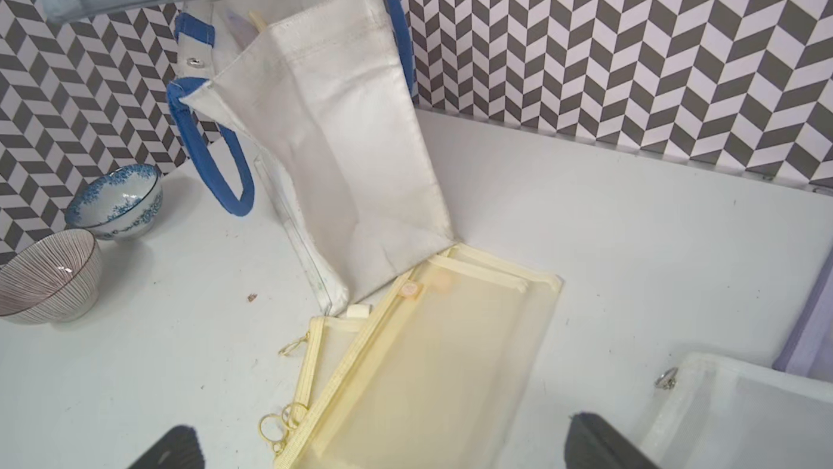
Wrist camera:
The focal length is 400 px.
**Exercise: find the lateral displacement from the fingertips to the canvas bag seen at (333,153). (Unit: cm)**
left by 2.2 centimeters

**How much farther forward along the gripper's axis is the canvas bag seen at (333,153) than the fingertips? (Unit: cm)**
around 24.4 centimeters

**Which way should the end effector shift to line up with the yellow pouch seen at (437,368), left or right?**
right

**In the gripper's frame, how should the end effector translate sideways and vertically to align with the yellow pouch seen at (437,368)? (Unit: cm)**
right by 6.2 centimeters, down by 16.0 centimeters

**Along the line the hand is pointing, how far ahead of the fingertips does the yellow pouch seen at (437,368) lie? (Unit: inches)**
around 7.0 inches

